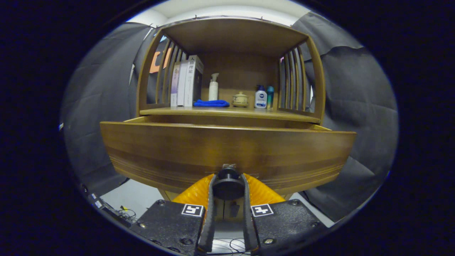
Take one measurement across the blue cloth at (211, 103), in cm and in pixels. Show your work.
Actual size ≈ 14.4 cm
Edges: (194, 103), (229, 103)
Apparent size = 229 - 194 = 35 px
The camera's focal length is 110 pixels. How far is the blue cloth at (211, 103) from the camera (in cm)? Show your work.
Depth = focal length × actual size / apparent size = 110 × 14.4 / 35 = 45.3 cm
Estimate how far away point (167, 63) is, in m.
0.341
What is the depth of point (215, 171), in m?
0.146
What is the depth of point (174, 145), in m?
0.137
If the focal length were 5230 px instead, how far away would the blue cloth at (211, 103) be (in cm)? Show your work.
Depth = focal length × actual size / apparent size = 5230 × 14.4 / 35 = 2151.8 cm
